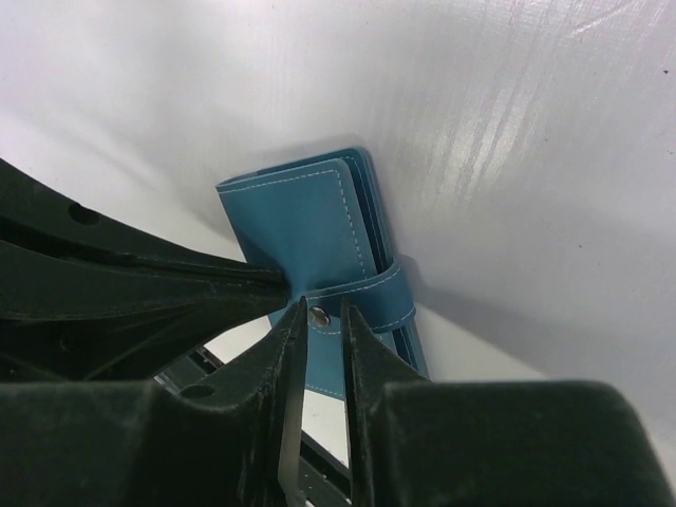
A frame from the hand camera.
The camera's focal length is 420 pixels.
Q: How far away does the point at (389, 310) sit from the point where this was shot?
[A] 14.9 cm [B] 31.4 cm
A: A
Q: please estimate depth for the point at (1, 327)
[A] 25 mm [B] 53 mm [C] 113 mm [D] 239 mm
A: C
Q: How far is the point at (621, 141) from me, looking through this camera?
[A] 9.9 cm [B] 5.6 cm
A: A
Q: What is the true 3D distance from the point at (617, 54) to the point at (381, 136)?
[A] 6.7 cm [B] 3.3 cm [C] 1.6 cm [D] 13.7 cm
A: A
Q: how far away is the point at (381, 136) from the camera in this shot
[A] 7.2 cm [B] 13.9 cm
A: B
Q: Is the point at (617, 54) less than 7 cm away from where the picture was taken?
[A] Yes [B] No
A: B
